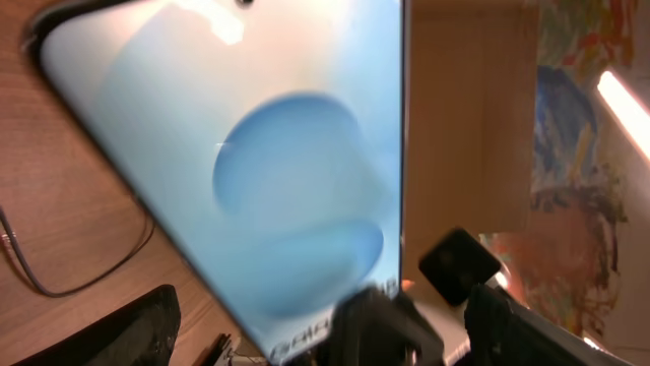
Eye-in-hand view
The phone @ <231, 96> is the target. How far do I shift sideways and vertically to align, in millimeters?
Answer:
left 21 / up 57
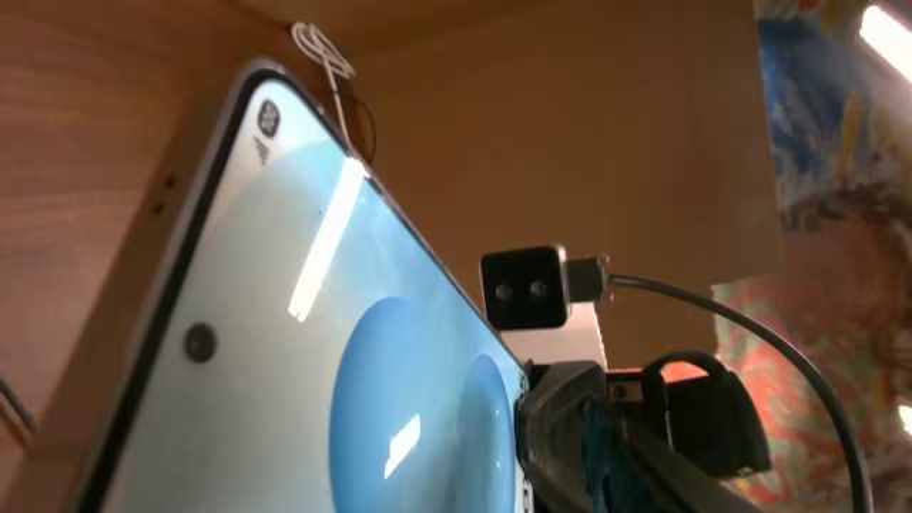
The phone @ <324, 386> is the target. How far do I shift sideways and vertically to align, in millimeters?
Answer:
left 19 / up 24
